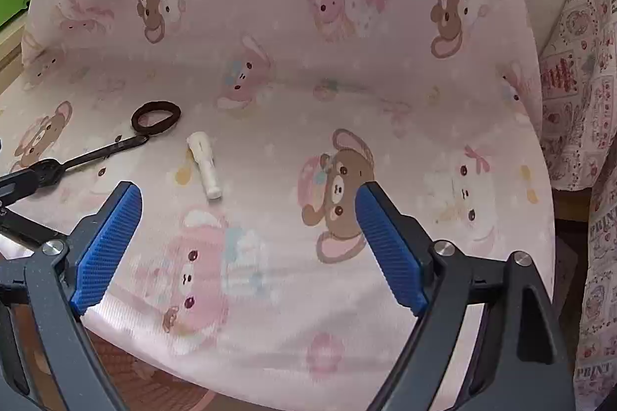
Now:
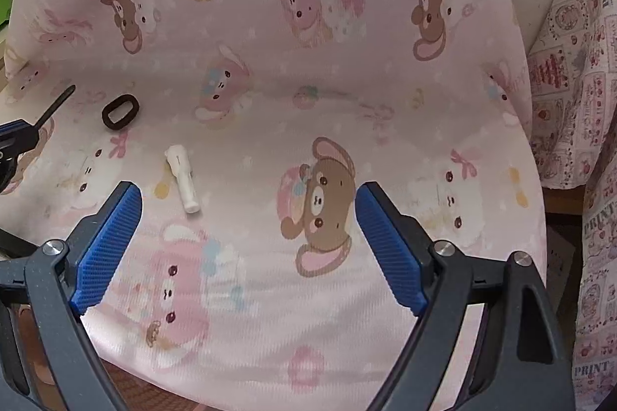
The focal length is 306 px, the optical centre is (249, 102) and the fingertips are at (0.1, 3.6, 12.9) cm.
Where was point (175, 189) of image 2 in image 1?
[197, 175]
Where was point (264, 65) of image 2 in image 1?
[287, 57]
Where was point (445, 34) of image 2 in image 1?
[461, 33]
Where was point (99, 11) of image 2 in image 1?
[122, 0]
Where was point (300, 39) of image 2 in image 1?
[323, 33]
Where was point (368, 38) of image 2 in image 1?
[389, 34]
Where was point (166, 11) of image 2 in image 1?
[190, 1]
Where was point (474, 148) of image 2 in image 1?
[488, 144]
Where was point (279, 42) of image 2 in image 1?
[302, 35]
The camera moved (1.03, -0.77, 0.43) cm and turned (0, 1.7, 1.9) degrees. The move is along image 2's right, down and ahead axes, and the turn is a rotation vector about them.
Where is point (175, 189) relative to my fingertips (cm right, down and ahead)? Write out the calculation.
Same point in image 1: (197, 175)
Lens distortion: too large to triangulate
Depth by eye ≈ 19.9 cm
Right of the camera ≈ -5.1 cm
Down from the camera ≈ 6.0 cm
Offset = (right, down, depth) - fingertips = (-5.1, 6.0, 19.9) - (0.1, 3.6, 12.9) = (-5.2, 2.4, 7.0) cm
Would closing now pinch that exact spot? no
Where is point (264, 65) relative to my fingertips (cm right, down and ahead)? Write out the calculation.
Same point in image 1: (287, 57)
Lens distortion: small
Without the rotation = (287, 57) rotated by (0, -1.7, -1.9) degrees = (276, 56)
Parallax in x = 276 - 264 = 12 px
Pixels from centre = 276 - 249 = 27 px
Depth = (focal length * move right - pixels from centre * move ahead) / parallax = (306 * 1.03 - 27 * 0.43) / 12 = (315.18 - 11.61) / 12 = 303.57 / 12 = 25.3 cm
Right of the camera = (x - centre x) * depth / focal length = (264 - 249) * 25.3 / 306 = 1.2 cm
Down from the camera = (y - centre y) * depth / focal length = (65 - 102) * 25.3 / 306 = -3.1 cm
Offset = (right, down, depth) - fingertips = (1.2, -3.1, 25.3) - (0.1, 3.6, 12.9) = (1.1, -6.7, 12.4) cm
Would closing now pinch that exact spot? no
